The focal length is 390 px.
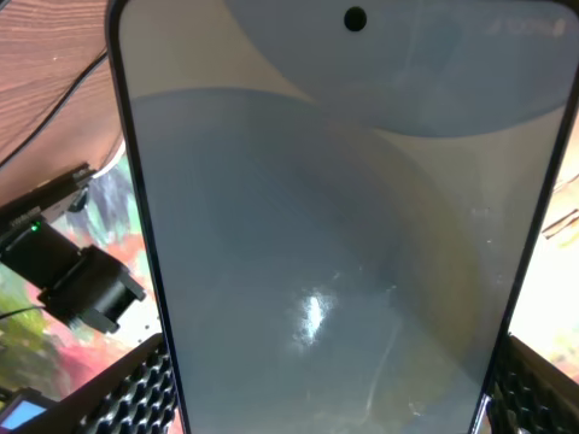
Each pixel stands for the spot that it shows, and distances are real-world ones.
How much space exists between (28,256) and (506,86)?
0.521 m

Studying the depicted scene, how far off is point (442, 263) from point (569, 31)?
0.146ft

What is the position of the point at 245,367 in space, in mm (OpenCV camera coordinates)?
(-10, 35, 92)

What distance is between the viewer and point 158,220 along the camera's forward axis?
0.253ft

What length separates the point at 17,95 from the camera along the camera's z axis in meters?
0.309

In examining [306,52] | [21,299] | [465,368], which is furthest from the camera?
[21,299]

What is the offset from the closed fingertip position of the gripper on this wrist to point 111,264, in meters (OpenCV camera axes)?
(-0.215, 0.022, 0.384)

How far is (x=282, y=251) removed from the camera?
3.08 inches

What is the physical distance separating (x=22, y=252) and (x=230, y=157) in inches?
19.18

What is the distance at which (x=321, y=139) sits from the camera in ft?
0.224

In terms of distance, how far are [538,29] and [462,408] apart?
8.3 centimetres

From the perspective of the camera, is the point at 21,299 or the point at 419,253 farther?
the point at 21,299

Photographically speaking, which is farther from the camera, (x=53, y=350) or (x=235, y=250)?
(x=53, y=350)

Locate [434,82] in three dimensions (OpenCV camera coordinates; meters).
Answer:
(0.024, -0.022, 0.062)

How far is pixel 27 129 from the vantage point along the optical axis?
36.4 cm

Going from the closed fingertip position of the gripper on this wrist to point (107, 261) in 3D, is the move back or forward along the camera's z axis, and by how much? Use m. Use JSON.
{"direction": "forward", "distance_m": 0.384}

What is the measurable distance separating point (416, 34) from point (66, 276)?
491 millimetres

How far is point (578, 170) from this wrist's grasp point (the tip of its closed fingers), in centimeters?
106.3

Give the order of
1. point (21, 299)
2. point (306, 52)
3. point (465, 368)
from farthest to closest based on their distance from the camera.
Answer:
point (21, 299) > point (465, 368) > point (306, 52)

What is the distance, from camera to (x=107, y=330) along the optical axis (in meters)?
0.480

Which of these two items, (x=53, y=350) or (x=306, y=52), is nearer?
(x=306, y=52)

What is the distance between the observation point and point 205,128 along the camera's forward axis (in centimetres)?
6.9

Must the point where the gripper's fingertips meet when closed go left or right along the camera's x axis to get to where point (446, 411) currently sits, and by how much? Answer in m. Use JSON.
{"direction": "right", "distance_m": 0.032}

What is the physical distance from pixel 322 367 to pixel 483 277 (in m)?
0.041

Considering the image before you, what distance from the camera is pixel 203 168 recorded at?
72 millimetres

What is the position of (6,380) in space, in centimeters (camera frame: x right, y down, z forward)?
(-100.3, 58.3, 147.2)

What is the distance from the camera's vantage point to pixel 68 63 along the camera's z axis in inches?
13.03
